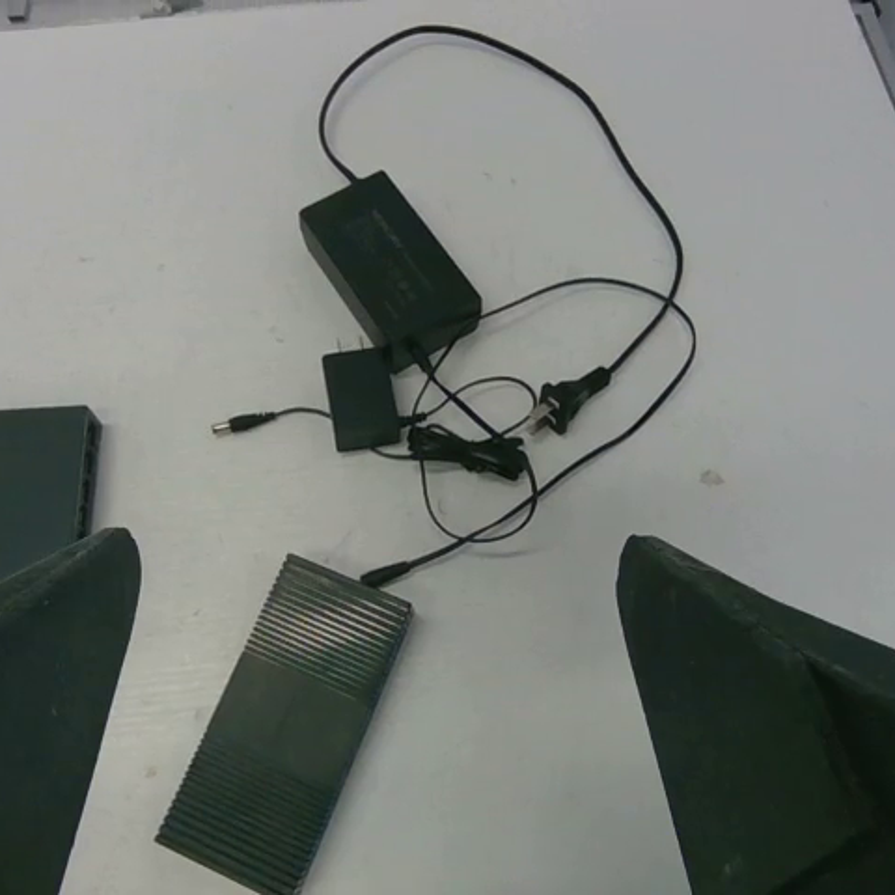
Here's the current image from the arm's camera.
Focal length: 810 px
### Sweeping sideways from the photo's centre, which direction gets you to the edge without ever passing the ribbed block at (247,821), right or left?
Right

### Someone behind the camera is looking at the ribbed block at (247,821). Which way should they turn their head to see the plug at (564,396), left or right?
Right

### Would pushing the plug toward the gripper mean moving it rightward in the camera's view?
No

